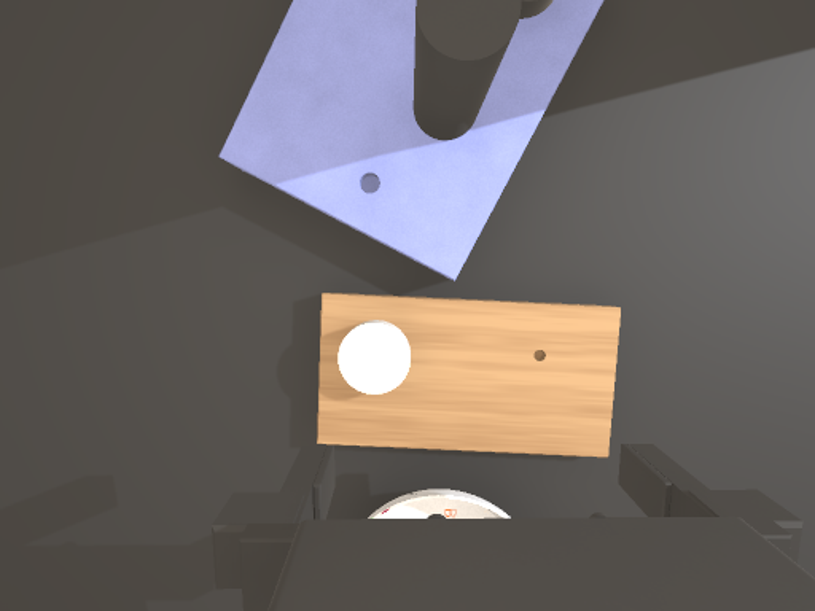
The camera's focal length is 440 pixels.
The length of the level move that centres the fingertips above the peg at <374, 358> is 44 mm.
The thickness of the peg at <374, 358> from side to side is 30 mm.
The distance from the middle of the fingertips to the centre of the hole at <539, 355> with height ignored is 43 mm.
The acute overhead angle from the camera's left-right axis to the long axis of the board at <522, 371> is 3°.
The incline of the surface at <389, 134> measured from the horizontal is 0°.
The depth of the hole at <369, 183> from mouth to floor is 6 mm.
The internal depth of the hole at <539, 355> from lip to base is 5 mm.
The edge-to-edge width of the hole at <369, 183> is 8 mm.
